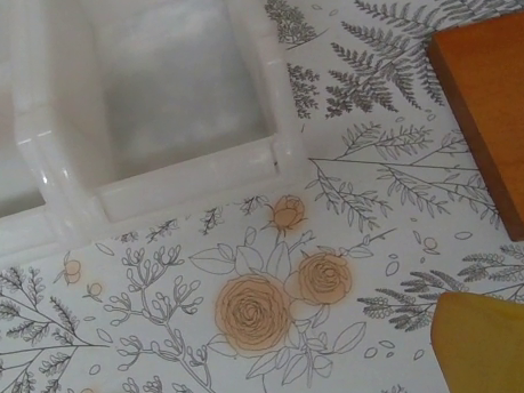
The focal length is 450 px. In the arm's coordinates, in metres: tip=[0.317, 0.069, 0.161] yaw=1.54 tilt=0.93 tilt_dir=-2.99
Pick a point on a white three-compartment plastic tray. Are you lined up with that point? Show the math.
White three-compartment plastic tray: at (67, 90)
Spot straight below the gripper: (279, 352)
Offset right in the image ≈ -0.094 m
Offset up in the image ≈ 0.126 m
Image right, in the arm's axes = (cos(yaw), sin(yaw)) = (cos(1.54), sin(1.54)) = (0.031, 1.000)
Image up, in the arm's axes = (-sin(yaw), cos(yaw)) = (-1.000, 0.031)
Move = offset right * image right + offset up * image up = -0.094 * (0.031, 1.000) + 0.126 * (-1.000, 0.031) = (-0.129, -0.090) m
New position = tip + move = (0.317, 0.069) + (-0.129, -0.090) = (0.188, -0.021) m
Length of the move = sqrt((-0.129)^2 + (-0.090)^2) = 0.157 m
Lined up (within 0.02 m)? 0.157 >= 0.02, so no
